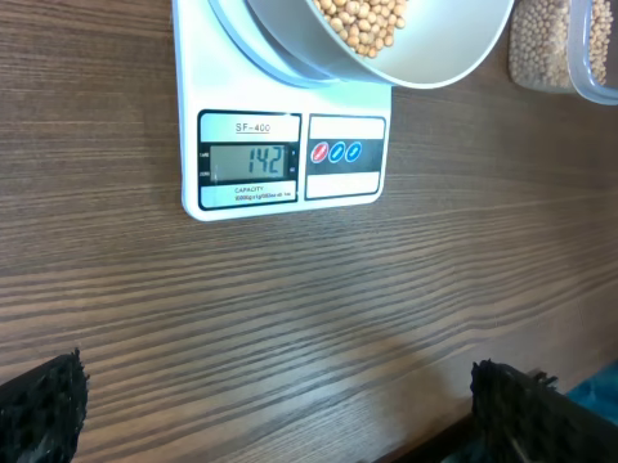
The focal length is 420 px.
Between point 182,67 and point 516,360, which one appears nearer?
point 182,67

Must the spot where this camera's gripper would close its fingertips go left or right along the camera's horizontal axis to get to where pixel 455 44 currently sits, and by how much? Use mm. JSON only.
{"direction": "right", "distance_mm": 86}

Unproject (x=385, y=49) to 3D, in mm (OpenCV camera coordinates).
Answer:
(46, -110, 253)

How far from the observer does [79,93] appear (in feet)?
0.665

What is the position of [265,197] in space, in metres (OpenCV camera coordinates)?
(-0.027, -0.021, 0.256)

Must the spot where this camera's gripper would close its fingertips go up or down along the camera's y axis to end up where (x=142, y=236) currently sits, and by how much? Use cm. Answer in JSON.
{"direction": "up", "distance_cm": 3.1}

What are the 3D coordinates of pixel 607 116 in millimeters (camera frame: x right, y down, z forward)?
(388, -150, 558)

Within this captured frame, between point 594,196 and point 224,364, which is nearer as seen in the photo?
point 224,364

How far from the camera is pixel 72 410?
0.087 metres

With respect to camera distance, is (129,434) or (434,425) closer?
(129,434)

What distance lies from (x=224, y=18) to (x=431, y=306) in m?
0.300

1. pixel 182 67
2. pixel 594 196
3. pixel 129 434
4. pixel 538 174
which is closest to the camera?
pixel 182 67

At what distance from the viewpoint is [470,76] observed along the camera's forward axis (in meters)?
0.382

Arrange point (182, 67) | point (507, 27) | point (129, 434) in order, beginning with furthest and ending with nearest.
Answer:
1. point (507, 27)
2. point (129, 434)
3. point (182, 67)

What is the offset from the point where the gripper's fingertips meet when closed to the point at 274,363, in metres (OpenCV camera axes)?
(-0.019, 0.060, 0.202)

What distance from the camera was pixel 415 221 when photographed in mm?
364

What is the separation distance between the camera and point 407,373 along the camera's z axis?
0.387 meters

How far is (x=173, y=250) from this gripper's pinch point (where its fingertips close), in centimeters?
16.6

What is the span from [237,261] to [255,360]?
0.073 meters

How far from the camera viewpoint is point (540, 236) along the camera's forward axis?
497mm

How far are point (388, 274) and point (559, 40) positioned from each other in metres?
0.250

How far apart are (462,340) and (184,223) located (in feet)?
1.045

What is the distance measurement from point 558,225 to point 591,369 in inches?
11.02

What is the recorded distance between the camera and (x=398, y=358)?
0.376 meters

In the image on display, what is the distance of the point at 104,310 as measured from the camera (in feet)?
0.734

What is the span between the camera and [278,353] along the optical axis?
0.297 metres

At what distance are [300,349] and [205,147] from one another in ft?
0.540
